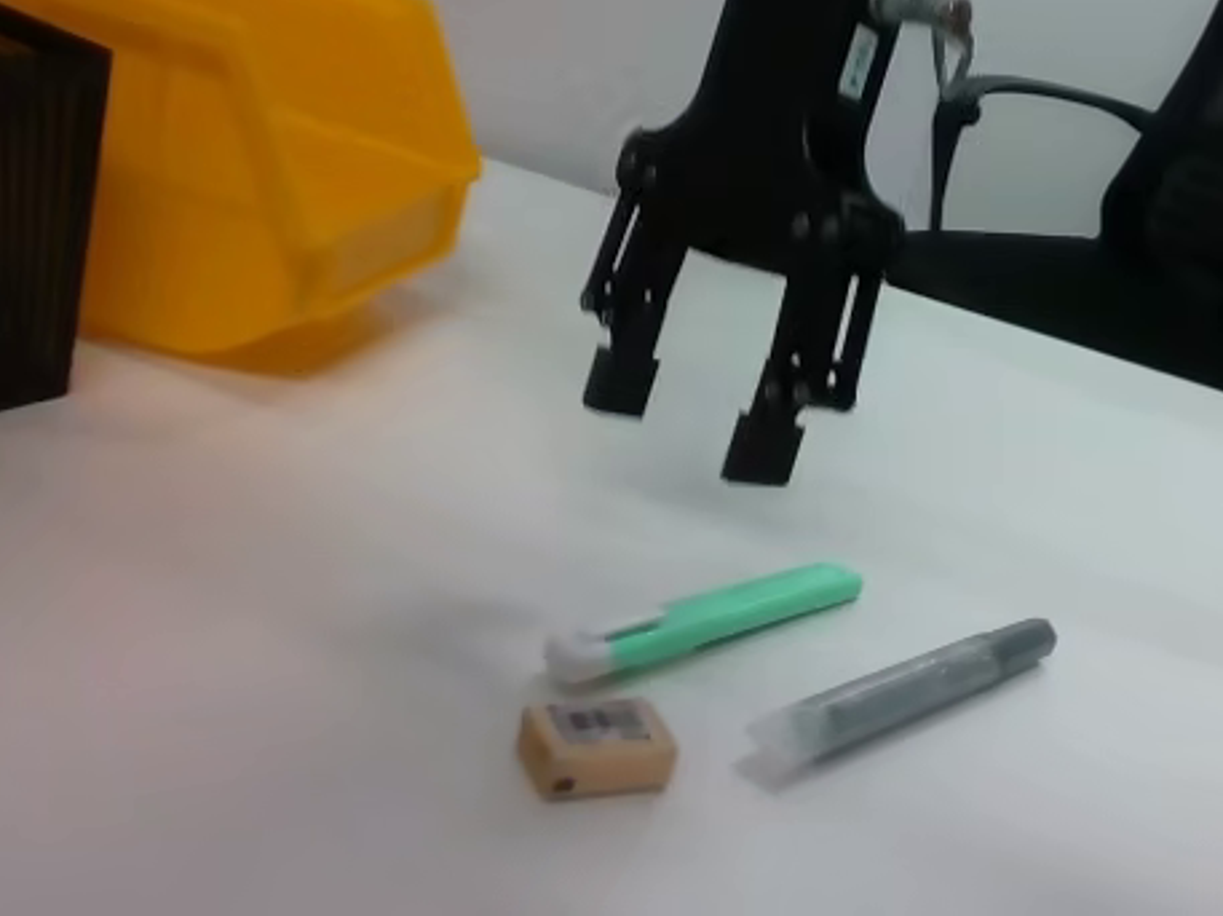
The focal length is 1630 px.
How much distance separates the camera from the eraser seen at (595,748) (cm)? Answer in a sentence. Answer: The range from the camera to the eraser seen at (595,748) is 37.1 cm.
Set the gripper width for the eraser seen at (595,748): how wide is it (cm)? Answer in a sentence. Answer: The physical width of the eraser seen at (595,748) comes out to 2.2 cm.
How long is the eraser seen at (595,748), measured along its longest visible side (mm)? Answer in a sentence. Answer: Based on the photo, the length of the eraser seen at (595,748) is estimated at 36 mm.
